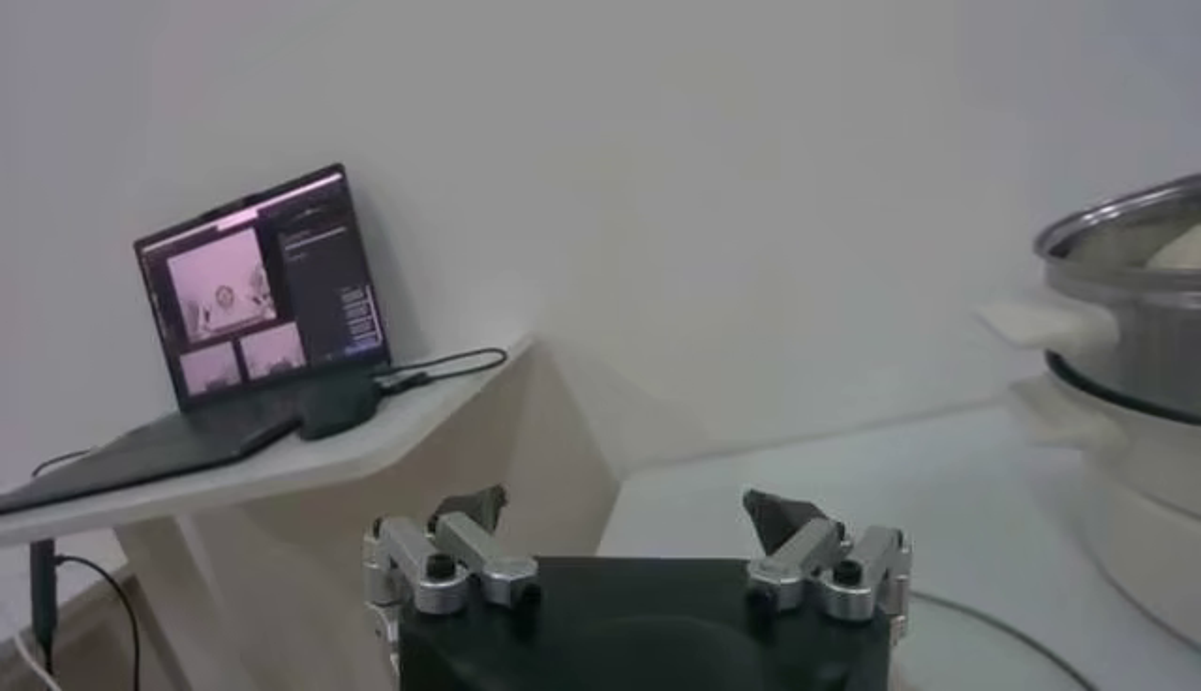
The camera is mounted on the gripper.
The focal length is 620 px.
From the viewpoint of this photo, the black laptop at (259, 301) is 785 mm away.
